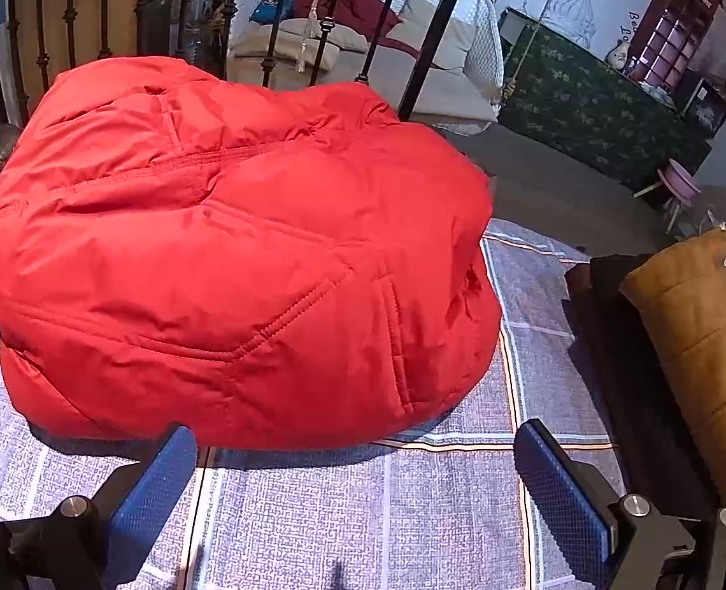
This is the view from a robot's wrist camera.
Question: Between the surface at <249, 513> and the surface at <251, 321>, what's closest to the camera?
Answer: The surface at <251, 321>

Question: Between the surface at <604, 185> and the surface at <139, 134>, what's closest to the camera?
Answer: The surface at <139, 134>

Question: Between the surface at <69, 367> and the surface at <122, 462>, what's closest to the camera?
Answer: The surface at <69, 367>

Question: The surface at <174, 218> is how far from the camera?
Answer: 22.8cm

